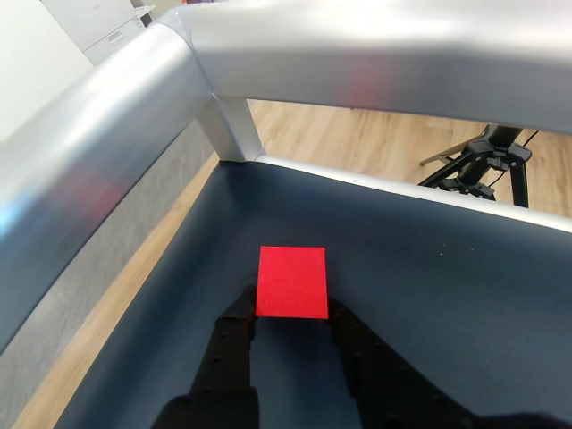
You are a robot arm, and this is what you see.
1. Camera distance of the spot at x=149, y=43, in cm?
8.7 centimetres.
